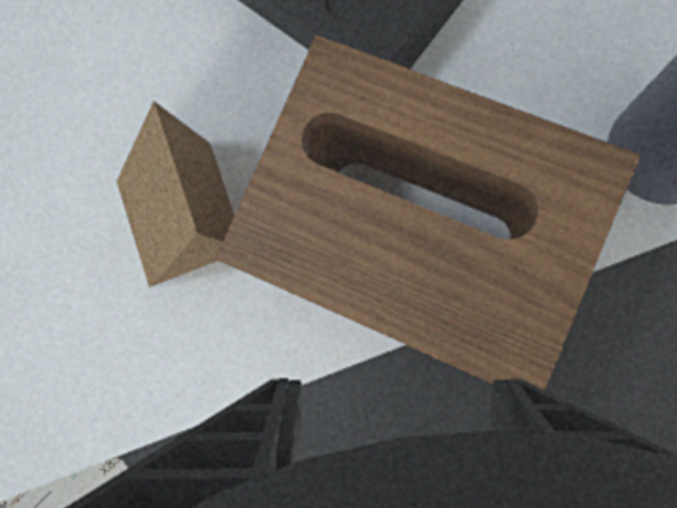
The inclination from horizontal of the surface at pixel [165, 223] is 48°.
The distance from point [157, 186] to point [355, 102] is 8.4 cm.
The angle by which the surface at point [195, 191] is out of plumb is 0°.
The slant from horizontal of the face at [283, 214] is 0°.
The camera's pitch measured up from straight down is 11°.
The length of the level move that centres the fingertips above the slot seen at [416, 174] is 5.8 cm.
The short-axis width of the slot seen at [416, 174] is 1.7 cm.
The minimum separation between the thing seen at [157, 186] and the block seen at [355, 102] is 1.4 cm.
